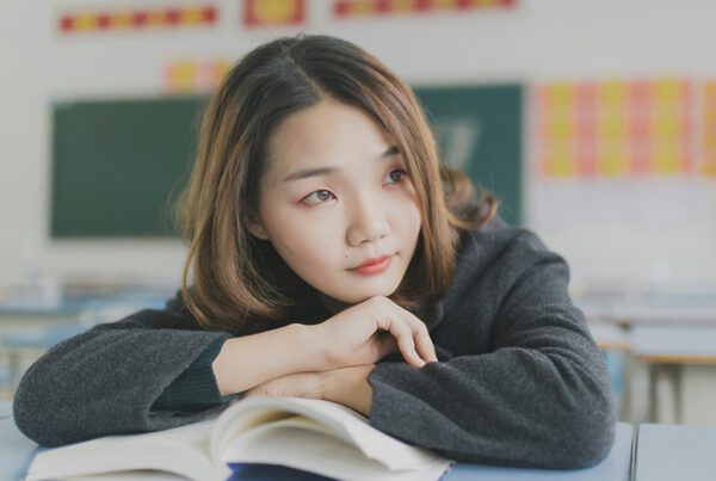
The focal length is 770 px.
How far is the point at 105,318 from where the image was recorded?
11.3ft

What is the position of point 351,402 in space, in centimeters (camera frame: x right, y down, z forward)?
(-1, 18, 85)

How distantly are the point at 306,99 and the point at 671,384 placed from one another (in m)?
1.72

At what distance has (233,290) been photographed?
43.0 inches

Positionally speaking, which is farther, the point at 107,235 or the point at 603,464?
the point at 107,235

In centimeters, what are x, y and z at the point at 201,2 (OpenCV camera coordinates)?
(-104, -158, 514)

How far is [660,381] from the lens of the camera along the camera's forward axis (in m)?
2.29

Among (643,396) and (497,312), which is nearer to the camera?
(497,312)

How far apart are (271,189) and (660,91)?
13.2 ft

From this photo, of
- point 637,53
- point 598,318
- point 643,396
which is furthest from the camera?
point 637,53

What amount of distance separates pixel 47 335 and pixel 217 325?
2.07 metres

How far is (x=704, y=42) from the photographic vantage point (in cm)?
443

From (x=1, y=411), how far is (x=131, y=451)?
436 millimetres

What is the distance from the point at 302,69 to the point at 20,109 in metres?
4.89

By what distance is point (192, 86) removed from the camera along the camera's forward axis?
5133 mm

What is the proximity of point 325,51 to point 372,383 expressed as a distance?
50cm

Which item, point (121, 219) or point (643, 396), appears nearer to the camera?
point (643, 396)

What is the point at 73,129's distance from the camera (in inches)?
206

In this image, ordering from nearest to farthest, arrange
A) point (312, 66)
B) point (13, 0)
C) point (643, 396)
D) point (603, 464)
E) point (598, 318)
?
point (603, 464)
point (312, 66)
point (643, 396)
point (598, 318)
point (13, 0)

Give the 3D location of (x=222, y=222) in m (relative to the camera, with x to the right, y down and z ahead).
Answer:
(-0.19, -0.02, 1.08)

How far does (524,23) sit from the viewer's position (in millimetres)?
4660

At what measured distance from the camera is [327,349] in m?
0.91

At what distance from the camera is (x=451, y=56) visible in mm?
4785
